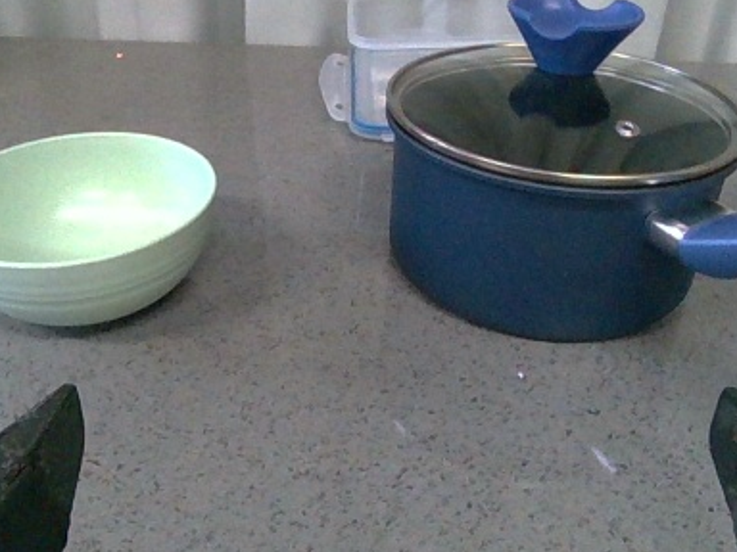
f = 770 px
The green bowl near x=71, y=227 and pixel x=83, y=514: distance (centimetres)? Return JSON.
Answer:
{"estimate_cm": 18.8}
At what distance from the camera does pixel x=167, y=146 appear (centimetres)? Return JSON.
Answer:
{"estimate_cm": 40.2}
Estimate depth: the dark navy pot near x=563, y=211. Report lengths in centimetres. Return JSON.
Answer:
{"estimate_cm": 31.6}
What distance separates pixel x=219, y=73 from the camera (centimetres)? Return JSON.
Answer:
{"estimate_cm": 65.4}
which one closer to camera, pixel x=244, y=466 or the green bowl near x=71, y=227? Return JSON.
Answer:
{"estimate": "pixel x=244, y=466"}
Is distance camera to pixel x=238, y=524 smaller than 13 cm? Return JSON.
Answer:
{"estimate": false}
